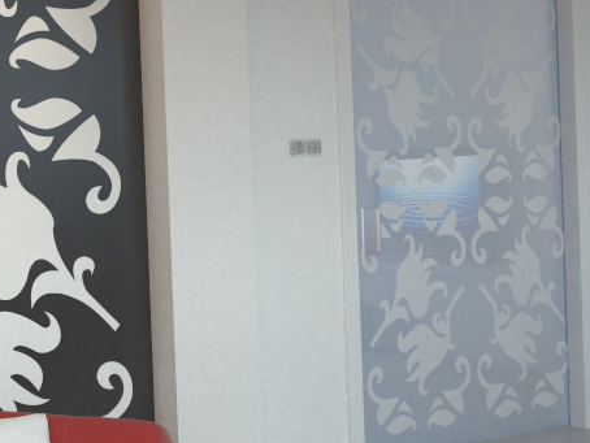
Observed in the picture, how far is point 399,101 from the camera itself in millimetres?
5659

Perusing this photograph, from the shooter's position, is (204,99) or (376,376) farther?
(376,376)

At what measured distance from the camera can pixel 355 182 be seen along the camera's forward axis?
17.6 feet

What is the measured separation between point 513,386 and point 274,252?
1691 millimetres

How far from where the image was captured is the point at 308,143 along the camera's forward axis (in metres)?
5.23

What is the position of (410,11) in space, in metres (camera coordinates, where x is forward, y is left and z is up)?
(5.69, -0.55, 1.02)

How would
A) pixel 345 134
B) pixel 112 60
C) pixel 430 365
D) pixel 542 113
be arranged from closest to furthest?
1. pixel 112 60
2. pixel 345 134
3. pixel 430 365
4. pixel 542 113

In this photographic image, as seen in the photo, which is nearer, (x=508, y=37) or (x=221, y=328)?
(x=221, y=328)

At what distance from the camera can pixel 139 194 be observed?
187 inches

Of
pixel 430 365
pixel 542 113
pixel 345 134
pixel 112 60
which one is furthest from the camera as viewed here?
pixel 542 113

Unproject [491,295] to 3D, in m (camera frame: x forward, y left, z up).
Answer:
(6.01, -0.99, -0.38)

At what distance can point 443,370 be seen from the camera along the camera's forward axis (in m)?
5.83

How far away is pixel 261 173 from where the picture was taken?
16.7 ft

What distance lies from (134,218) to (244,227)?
463 mm

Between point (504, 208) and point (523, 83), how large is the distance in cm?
66

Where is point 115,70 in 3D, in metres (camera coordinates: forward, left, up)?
(4.69, 0.74, 0.62)

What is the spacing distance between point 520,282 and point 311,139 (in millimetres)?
1553

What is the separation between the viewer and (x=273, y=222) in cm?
514

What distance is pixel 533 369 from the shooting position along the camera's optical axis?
6172mm

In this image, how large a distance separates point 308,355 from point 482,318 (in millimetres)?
1143

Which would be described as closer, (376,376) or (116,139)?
(116,139)

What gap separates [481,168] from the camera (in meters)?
5.96

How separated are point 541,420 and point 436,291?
39.2 inches
